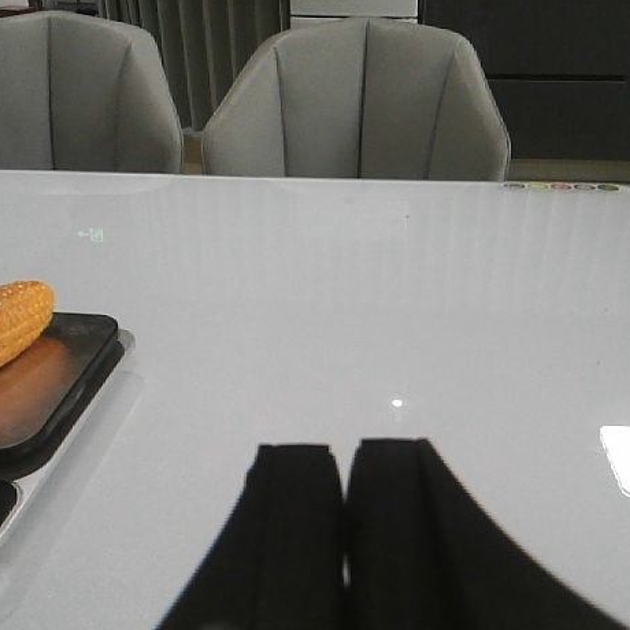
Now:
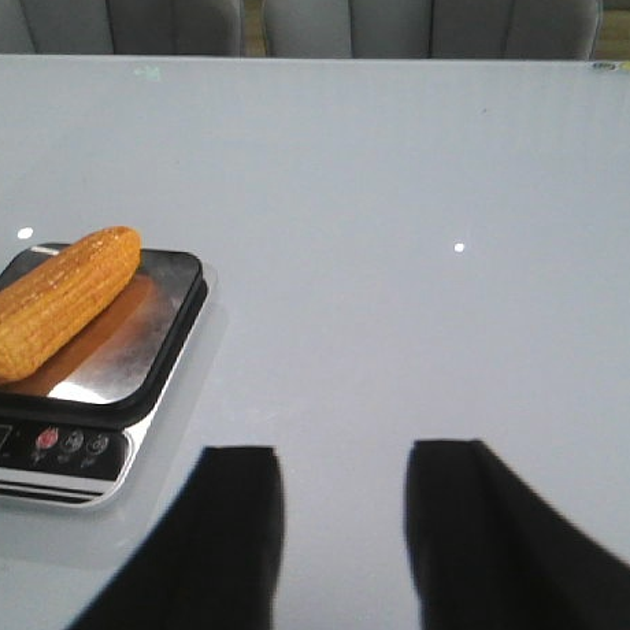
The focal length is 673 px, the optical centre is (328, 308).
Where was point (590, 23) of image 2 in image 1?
[501, 156]
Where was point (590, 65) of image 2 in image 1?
[503, 184]
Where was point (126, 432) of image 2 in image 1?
[15, 483]
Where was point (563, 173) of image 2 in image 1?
[482, 265]
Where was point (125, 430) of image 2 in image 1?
[14, 482]
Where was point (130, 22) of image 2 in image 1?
[74, 153]
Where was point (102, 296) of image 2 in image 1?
[5, 346]
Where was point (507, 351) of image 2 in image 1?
[433, 411]
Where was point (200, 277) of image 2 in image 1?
[116, 338]
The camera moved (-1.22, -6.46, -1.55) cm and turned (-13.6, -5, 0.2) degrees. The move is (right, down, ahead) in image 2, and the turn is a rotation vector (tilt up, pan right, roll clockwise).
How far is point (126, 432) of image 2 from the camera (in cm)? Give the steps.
Match in image 1: (15, 483)
Lens distortion: small
Corrected for the turn = (15, 483) rotated by (13.6, 5, -0.2) degrees = (93, 317)
Shift in y = 317 − 432 = -115 px
Pixels from centre = 317 − 308 = 9 px
Depth = (focal length × move down − pixels from centre × move ahead) ÷ shift = (673 × (-6.46) − 9 × (-1.55)) ÷ (-115) = (-4347.58 − (-13.95)) ÷ (-115) = -4333.63 ÷ (-115) = 37.7 cm
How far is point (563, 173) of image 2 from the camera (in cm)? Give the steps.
Match in image 1: (482, 265)
Lens distortion: small
Corrected for the turn = (482, 265) rotated by (13.6, 5, -0.2) degrees = (554, 95)
Shift in y = 95 − 173 = -78 px
Pixels from centre = 95 − 308 = -213 px
Depth = (focal length × move down − pixels from centre × move ahead) ÷ shift = (673 × (-6.46) − (-213) × (-1.55)) ÷ (-78) = (-4347.58 − 330.15) ÷ (-78) = -4677.73 ÷ (-78) = 60.0 cm
